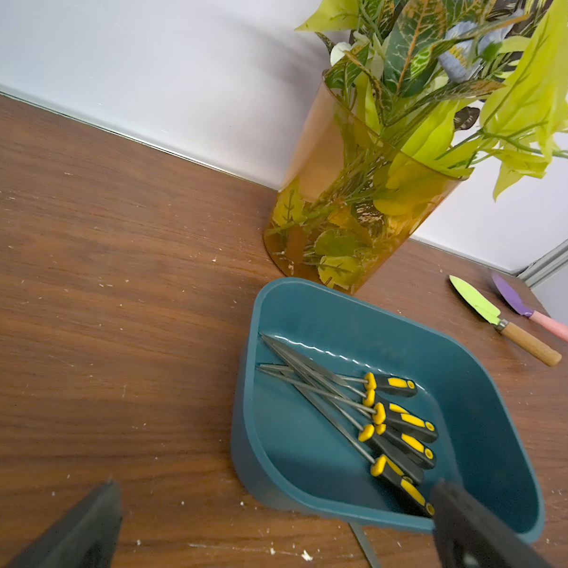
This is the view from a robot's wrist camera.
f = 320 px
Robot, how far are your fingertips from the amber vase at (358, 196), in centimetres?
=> Around 27.2 centimetres
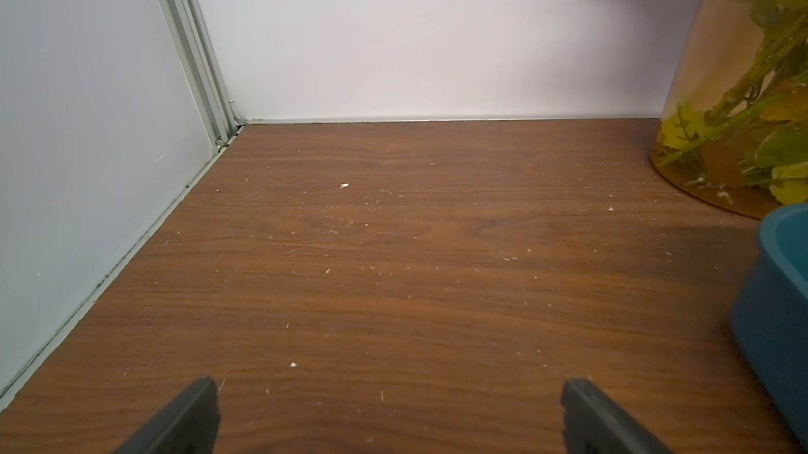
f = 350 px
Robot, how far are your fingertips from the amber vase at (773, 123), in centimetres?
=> Around 34.8 centimetres
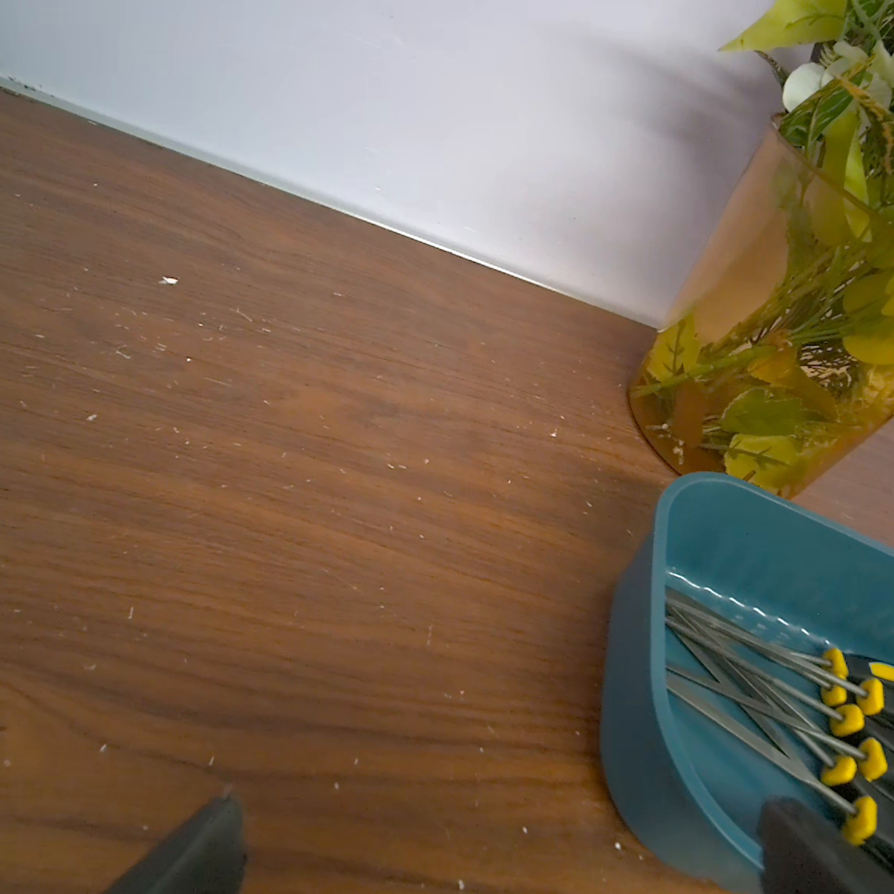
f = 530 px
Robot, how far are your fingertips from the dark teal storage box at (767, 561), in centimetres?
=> Around 23.6 centimetres
